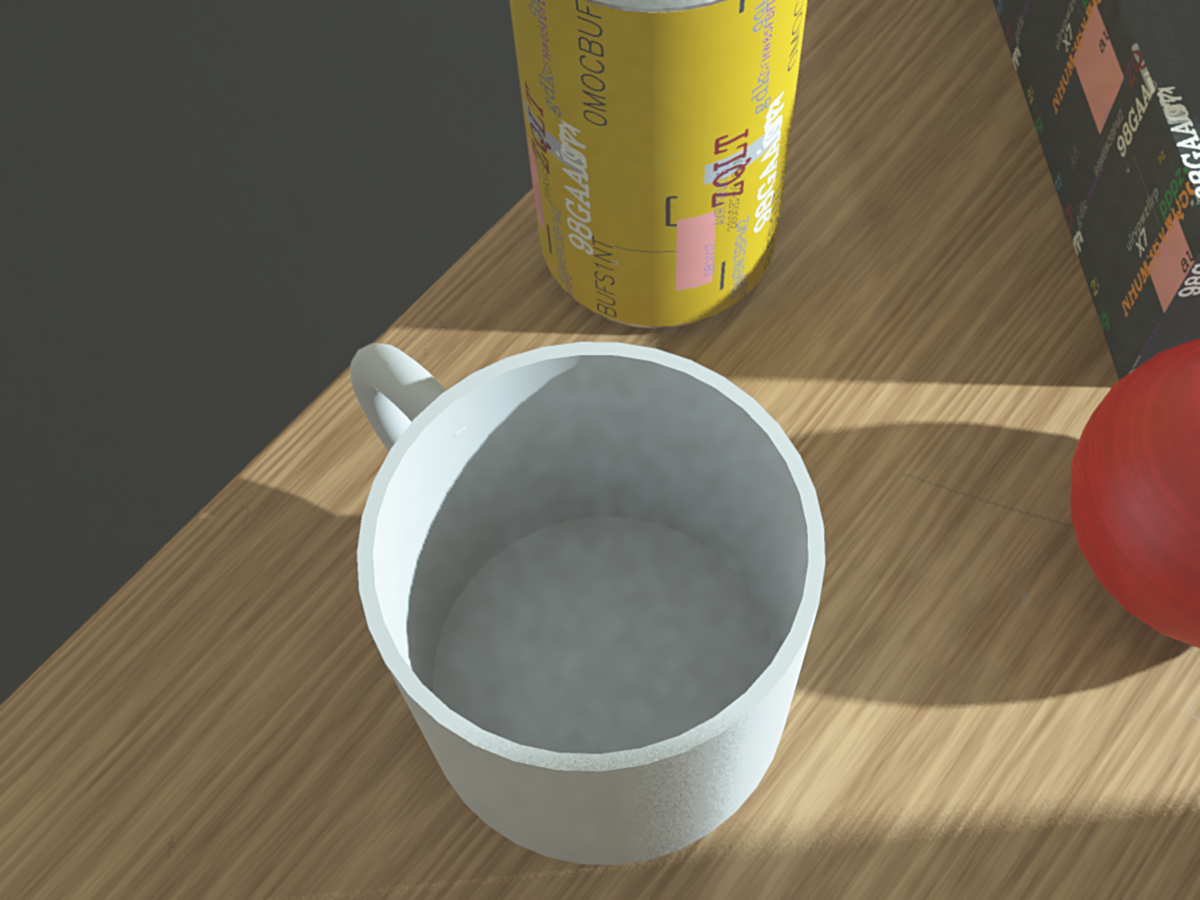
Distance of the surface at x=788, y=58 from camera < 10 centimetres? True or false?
False.

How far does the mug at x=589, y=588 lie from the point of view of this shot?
33.4 centimetres.

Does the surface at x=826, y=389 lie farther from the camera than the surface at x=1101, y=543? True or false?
True.

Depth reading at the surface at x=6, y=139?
131.0 centimetres.

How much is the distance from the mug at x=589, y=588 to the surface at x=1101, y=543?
11.8 centimetres.

